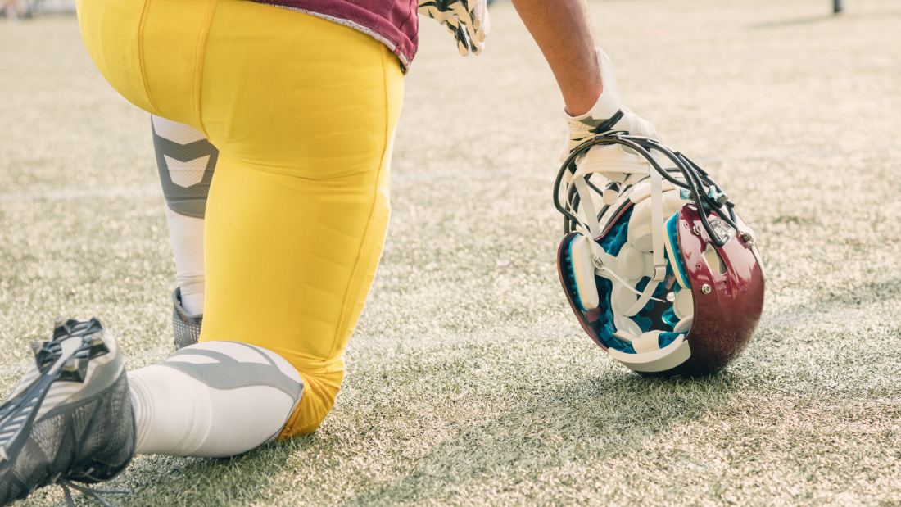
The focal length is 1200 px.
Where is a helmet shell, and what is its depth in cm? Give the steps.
Position in the image: (708, 289)
Endpoints: (557, 262), (762, 307)
Apparent size = √((762 - 557)² + (307 - 262)²) = 210 px
True size ≈ 26.6 cm
Distance = focal length · true size / apparent size = 1200 · 26.6 / 210 = 152.0 cm
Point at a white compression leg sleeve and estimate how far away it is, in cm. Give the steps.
Position in the image: (185, 201)
Endpoints: (179, 124), (194, 313)
Apparent size = √((194 - 179)² + (313 - 124)²) = 190 px
True size ≈ 26.2 cm
Distance = focal length · true size / apparent size = 1200 · 26.2 / 190 = 165.5 cm
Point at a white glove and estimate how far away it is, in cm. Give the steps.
Position in the image: (609, 154)
Endpoints: (598, 47), (616, 197)
Apparent size = √((616 - 598)² + (197 - 47)²) = 151 px
True size ≈ 20.1 cm
Distance = focal length · true size / apparent size = 1200 · 20.1 / 151 = 159.7 cm
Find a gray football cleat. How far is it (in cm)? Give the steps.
Position in the image: (183, 323)
Endpoints: (176, 287), (189, 344)
Apparent size = √((189 - 176)² + (344 - 287)²) = 58 px
True size ≈ 8.1 cm
Distance = focal length · true size / apparent size = 1200 · 8.1 / 58 = 167.6 cm
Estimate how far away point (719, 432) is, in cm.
148.7
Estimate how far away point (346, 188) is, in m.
1.412
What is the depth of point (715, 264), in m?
1.512
